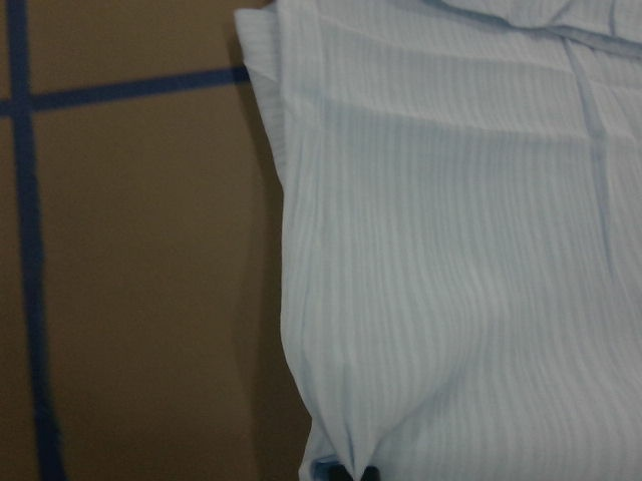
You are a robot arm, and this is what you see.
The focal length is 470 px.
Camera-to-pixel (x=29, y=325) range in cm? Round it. roughly 19 centimeters
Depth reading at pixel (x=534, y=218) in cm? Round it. roughly 23 centimeters
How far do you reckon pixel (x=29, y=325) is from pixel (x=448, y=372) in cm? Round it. roughly 17 centimeters
